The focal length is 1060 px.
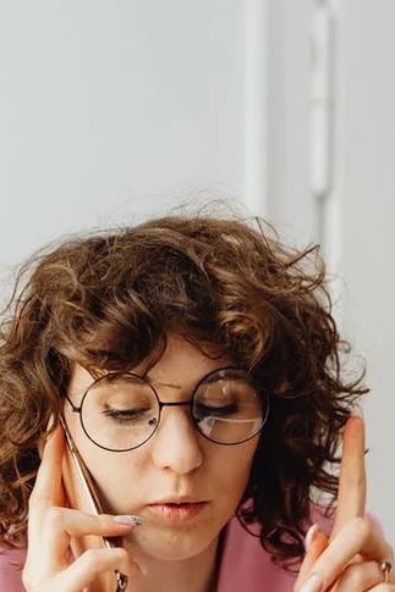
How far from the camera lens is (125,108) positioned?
1409 millimetres

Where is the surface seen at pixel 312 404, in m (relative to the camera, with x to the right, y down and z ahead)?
(0.12, 0.11, 1.07)

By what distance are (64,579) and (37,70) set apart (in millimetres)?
715

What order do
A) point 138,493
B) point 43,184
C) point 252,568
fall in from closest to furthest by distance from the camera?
point 138,493
point 252,568
point 43,184

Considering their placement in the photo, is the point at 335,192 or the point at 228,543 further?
the point at 335,192

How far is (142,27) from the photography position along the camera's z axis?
1.42 meters

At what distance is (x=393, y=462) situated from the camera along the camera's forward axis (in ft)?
5.06

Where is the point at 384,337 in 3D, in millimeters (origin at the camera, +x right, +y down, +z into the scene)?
(271, 60, 1533)

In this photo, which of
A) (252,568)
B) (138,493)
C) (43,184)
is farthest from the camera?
(43,184)

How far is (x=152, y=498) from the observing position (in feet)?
2.99

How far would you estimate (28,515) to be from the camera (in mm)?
1049

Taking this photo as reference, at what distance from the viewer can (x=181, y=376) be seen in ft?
3.00

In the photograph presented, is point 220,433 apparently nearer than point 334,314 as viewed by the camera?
Yes

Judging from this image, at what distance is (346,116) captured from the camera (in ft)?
4.95

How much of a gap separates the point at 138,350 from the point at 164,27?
0.66 meters

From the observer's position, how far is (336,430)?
3.66ft

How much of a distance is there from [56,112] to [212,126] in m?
0.21

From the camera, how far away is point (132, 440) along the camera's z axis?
35.8 inches

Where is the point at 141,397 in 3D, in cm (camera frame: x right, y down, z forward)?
(-5, 9, 91)

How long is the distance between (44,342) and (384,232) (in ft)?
2.31

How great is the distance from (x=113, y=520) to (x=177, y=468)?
8 centimetres

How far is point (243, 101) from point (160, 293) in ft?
1.98

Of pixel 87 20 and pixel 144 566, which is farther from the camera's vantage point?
pixel 87 20
